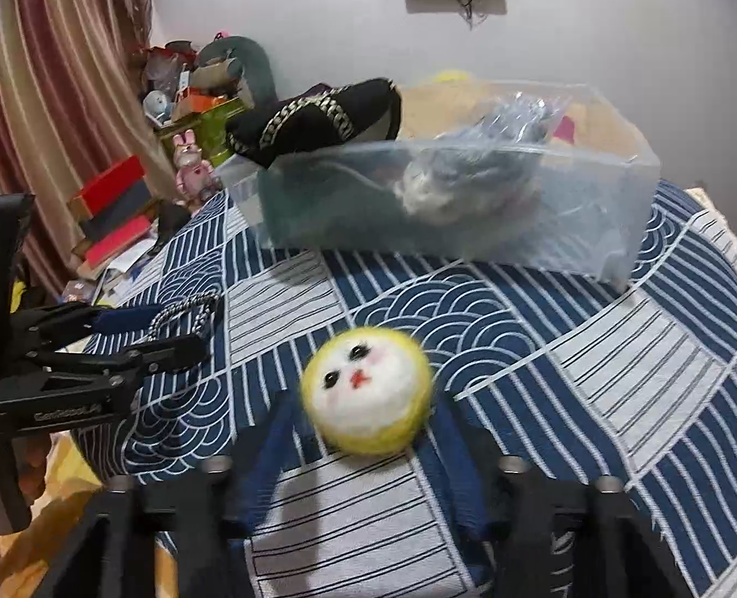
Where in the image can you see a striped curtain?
(33, 92)

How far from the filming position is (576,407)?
0.362 ft

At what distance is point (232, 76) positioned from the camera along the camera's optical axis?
4.241 ft

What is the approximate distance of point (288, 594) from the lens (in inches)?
3.22

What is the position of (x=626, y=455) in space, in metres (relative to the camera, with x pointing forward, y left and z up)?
(0.089, -0.098, -0.057)

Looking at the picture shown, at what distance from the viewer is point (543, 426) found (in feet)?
0.36

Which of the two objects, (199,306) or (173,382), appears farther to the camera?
(199,306)

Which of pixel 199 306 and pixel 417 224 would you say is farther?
pixel 199 306

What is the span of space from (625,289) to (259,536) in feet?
0.68

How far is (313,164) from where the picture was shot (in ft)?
0.55

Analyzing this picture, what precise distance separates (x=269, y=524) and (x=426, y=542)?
6.1cm

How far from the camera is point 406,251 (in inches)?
7.68

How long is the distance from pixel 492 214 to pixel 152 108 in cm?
197.3

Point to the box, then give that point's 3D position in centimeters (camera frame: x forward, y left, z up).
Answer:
[452, 202], at (15.6, -4.1, 4.7)

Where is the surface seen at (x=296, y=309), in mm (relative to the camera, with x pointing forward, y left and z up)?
(190, 41, -6)

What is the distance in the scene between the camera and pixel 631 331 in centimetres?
12.4

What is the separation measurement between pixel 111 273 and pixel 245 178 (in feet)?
2.40

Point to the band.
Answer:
(179, 310)

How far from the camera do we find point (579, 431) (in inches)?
4.07

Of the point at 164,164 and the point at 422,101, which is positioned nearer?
the point at 422,101
